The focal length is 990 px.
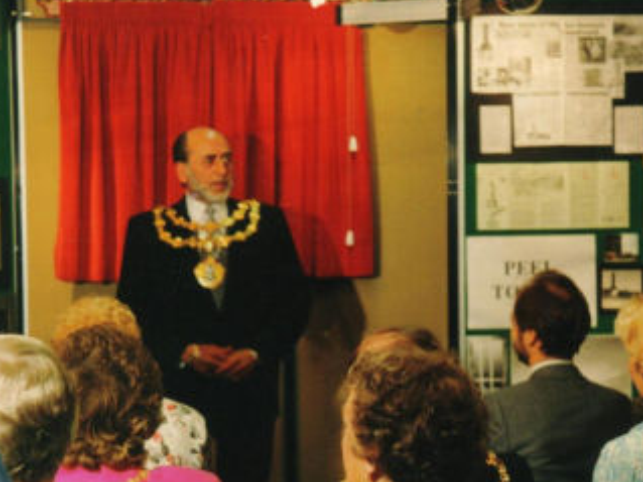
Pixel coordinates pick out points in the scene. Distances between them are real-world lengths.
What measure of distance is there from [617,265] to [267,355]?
127cm

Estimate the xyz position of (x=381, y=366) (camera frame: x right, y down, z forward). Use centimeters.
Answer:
(9, 18, 145)

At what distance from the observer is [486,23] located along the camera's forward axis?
11.1 ft

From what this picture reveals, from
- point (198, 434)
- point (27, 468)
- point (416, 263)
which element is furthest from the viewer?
point (416, 263)

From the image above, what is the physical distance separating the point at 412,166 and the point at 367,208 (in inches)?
10.9

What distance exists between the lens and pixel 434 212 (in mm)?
3940

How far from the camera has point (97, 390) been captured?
1760mm

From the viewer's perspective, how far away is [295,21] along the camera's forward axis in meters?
3.73

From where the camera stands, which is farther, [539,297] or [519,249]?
[519,249]

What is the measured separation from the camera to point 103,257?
12.0 ft

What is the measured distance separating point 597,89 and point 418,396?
2.22 m

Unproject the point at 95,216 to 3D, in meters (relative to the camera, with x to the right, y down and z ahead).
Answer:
(-0.81, -0.09, 3.63)

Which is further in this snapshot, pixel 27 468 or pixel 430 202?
pixel 430 202

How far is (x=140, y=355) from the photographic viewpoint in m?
1.87

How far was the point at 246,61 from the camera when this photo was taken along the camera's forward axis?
371 centimetres

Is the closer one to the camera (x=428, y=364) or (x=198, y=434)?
(x=428, y=364)

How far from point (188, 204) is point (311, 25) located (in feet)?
2.67

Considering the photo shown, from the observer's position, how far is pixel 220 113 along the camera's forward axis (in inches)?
146

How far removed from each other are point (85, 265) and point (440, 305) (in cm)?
137

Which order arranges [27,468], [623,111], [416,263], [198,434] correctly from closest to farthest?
[27,468]
[198,434]
[623,111]
[416,263]

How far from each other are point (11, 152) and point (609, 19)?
213 cm

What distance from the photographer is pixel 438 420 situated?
1399mm

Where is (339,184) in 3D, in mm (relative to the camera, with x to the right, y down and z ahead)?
(70, -214, 3785)
